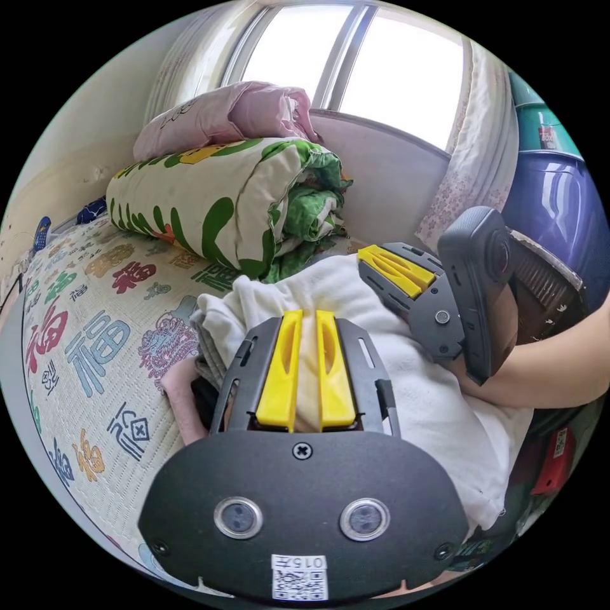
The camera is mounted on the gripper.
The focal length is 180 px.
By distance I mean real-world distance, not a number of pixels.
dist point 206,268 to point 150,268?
14.9 centimeters.
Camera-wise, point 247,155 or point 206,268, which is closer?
Point 247,155.
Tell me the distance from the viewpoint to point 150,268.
32.7 centimeters.
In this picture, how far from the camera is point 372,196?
62.7 centimeters.
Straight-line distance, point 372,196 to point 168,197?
71.3 centimeters.
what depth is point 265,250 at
29.6 centimeters.
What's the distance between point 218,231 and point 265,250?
9.2 centimeters.
